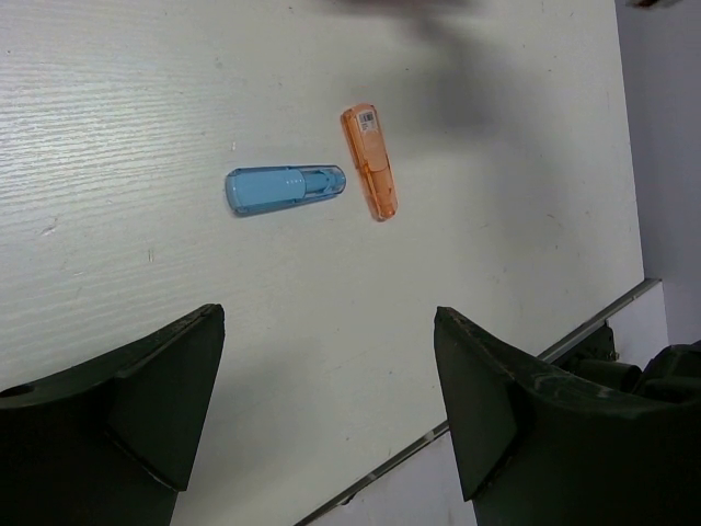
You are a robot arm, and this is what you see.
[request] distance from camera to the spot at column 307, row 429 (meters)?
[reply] 0.297 meters
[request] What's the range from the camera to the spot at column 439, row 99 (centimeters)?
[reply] 37.2 centimeters
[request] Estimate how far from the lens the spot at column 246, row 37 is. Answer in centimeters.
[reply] 27.0 centimeters
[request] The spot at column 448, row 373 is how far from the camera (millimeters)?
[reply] 128 millimeters
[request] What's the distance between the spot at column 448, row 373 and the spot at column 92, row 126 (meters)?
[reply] 0.214 meters
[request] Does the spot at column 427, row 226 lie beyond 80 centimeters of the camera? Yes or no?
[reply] No
